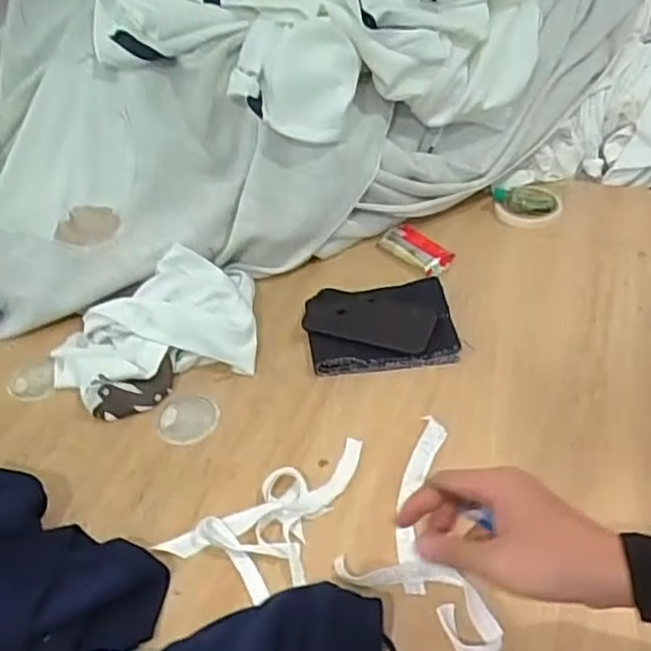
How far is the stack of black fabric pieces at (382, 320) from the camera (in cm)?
78.9
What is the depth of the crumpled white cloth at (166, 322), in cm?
77.3
